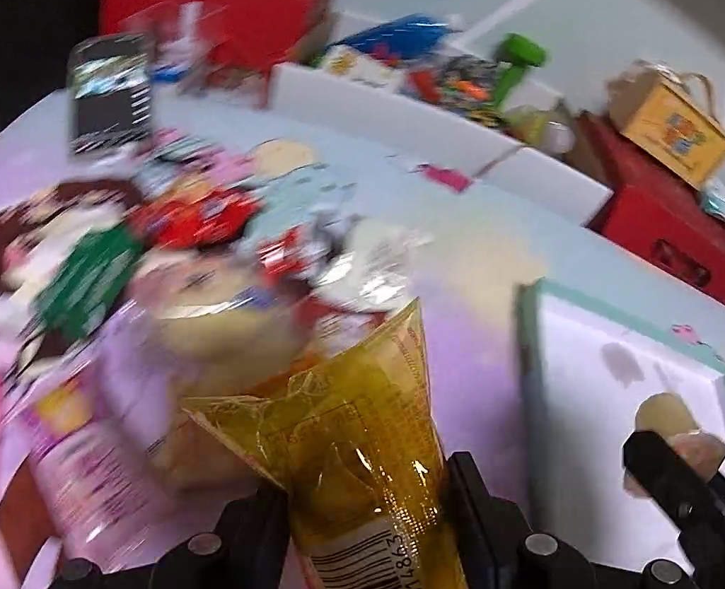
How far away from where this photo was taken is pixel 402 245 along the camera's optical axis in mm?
318

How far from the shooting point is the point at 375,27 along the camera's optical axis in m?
0.64

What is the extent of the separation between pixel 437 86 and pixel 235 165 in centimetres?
36.9

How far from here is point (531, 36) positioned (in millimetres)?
609

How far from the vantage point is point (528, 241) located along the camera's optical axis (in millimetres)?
401

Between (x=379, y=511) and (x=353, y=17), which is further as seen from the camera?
(x=353, y=17)

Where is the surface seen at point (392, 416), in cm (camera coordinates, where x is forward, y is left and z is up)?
(10.2, -0.7, -2.9)

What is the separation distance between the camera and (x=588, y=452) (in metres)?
0.27

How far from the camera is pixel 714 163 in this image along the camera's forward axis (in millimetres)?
565

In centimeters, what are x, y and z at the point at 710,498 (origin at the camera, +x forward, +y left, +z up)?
(9.6, -11.5, -6.2)

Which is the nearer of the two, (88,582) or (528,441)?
(88,582)

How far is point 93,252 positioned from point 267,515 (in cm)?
21.5

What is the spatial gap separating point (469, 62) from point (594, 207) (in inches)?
12.16

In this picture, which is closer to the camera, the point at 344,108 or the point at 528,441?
the point at 528,441

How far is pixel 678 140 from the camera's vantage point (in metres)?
0.57

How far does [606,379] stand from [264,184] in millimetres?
325

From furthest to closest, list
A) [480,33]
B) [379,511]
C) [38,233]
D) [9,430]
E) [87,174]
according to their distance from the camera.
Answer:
[480,33] > [87,174] > [38,233] > [9,430] > [379,511]

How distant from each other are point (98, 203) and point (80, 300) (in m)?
0.11

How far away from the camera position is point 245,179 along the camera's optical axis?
34.2cm

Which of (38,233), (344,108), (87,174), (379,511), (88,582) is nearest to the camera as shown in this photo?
(88,582)

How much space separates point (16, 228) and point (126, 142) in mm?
122

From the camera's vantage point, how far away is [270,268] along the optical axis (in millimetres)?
248

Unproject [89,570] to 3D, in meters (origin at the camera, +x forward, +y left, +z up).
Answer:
(0.061, 0.056, -0.053)
